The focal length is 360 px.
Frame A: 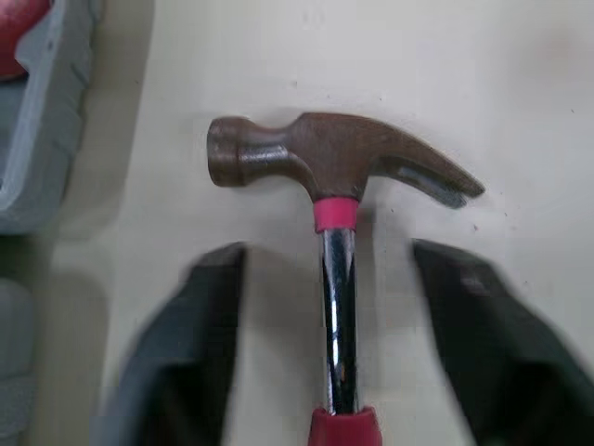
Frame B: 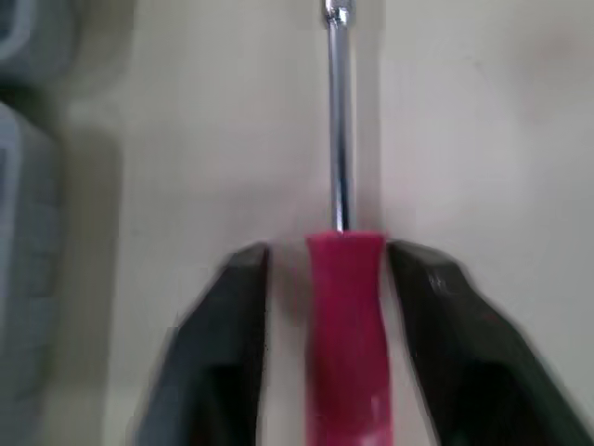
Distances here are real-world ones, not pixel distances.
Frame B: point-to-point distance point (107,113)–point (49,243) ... 1.6 in.
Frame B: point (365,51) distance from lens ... 4.1 in.
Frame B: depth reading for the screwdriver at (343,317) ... 3.4 in.
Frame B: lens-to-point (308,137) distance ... 4.1 in.
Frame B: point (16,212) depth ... 3.6 in.
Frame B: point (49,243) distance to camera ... 3.9 in.
